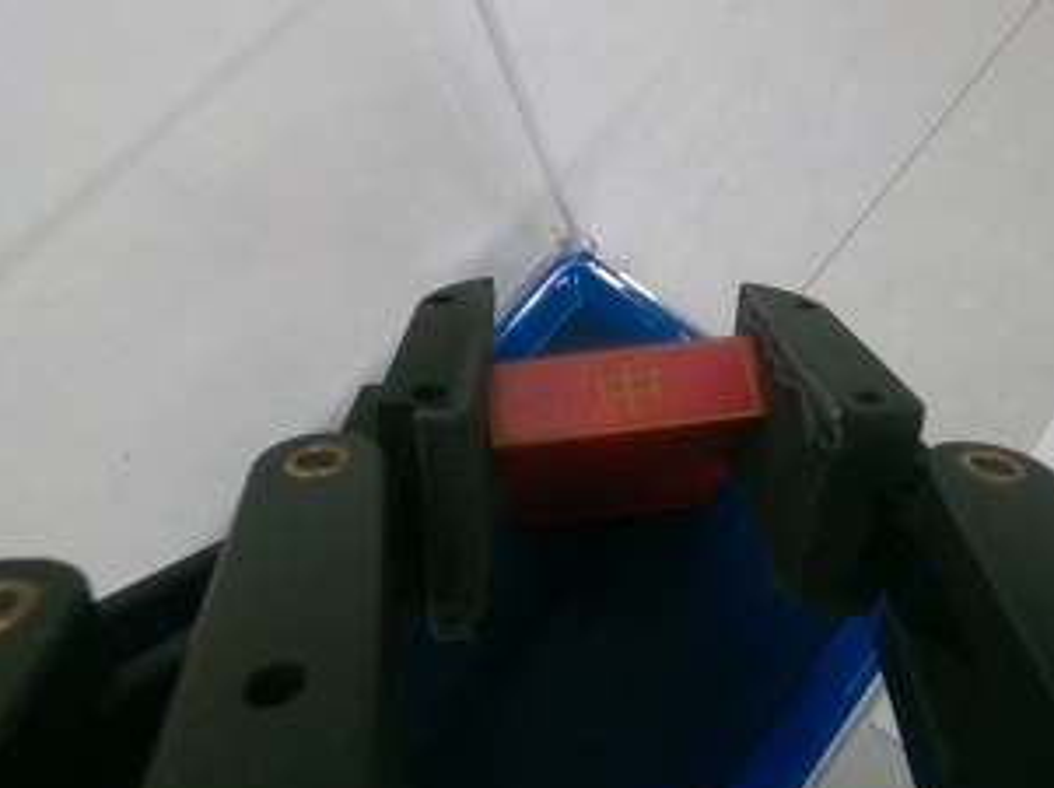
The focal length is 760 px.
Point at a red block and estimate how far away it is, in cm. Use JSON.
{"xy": [621, 422], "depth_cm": 9.7}
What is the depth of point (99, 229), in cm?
15.8
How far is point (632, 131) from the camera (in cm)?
16.5
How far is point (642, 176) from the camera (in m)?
0.16
